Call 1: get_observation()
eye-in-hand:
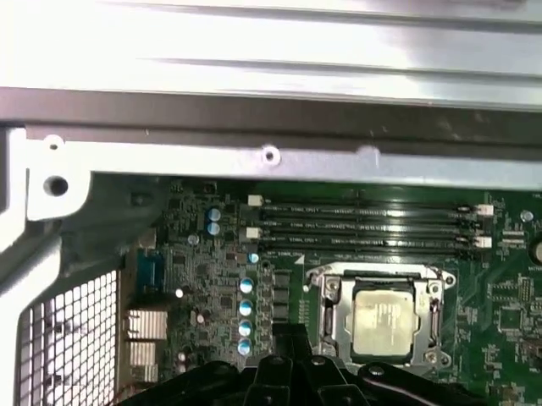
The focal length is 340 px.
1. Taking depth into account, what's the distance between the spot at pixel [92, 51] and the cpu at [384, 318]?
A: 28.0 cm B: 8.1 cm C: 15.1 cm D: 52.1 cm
A
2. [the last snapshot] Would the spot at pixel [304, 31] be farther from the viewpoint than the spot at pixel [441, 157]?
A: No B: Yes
B
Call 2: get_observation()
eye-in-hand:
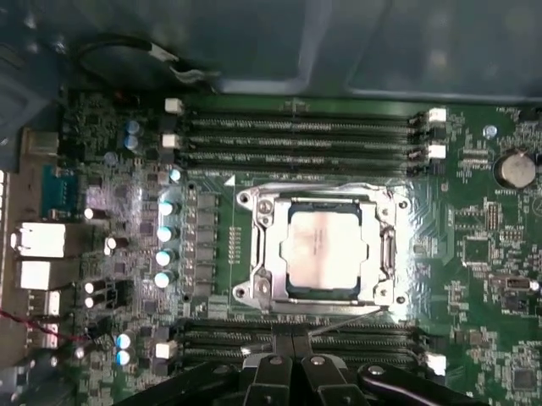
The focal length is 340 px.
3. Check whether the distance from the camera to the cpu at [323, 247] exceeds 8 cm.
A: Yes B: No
A
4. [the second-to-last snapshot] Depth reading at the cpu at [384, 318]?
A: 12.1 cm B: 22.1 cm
B
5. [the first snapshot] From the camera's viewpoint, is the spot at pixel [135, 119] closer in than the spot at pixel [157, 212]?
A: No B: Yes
B
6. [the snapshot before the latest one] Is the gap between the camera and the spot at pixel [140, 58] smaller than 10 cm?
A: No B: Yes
A
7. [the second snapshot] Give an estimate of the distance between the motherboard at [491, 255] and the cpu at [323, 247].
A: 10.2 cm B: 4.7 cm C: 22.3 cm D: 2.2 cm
A
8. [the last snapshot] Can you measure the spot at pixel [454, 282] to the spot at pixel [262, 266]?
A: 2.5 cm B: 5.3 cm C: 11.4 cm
C
